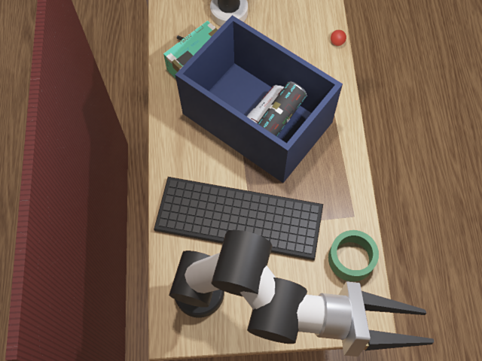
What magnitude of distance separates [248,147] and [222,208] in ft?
0.487

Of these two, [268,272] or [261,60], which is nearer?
[268,272]

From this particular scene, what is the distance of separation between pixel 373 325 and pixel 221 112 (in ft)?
1.802

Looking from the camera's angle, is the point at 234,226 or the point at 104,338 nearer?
the point at 234,226

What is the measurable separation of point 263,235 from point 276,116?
25.9 centimetres

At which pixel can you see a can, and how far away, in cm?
(282, 108), 133.8 cm

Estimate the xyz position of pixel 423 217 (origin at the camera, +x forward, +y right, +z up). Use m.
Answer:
(2.276, 0.677, -0.138)

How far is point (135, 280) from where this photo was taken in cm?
219.0

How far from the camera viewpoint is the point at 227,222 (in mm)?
1353

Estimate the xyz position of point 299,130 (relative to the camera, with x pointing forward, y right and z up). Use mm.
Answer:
(1267, 120, 103)

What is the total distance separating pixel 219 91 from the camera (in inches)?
59.04

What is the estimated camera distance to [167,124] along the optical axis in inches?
57.80

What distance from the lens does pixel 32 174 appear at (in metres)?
1.223

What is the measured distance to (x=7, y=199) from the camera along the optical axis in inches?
91.26

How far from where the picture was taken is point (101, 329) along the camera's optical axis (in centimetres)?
174.9

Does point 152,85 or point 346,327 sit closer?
point 346,327

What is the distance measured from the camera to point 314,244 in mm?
1331

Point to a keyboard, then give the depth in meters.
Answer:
(239, 211), 1.360 meters

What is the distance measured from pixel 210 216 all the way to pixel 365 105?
130.6 cm
